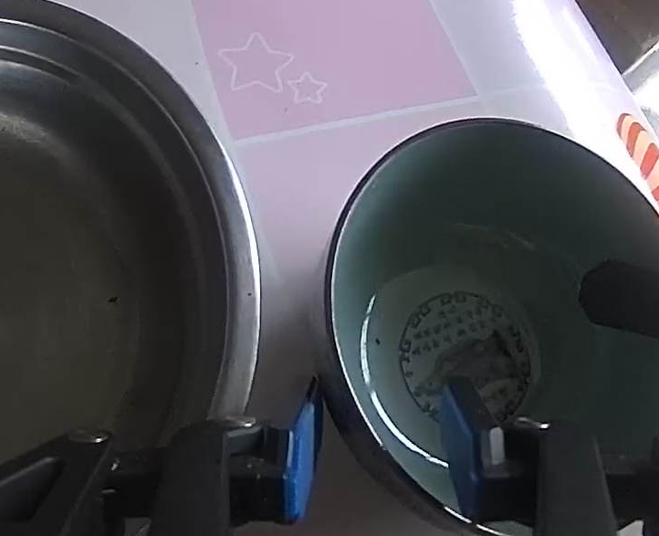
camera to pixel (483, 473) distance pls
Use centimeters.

10.1 cm

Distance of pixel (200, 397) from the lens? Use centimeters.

15.2 cm

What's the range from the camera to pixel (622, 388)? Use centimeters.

18.4 cm

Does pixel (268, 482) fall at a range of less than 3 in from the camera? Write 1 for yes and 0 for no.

0

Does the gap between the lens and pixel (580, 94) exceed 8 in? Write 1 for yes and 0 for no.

1

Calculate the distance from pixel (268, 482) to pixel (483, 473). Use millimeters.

33 mm

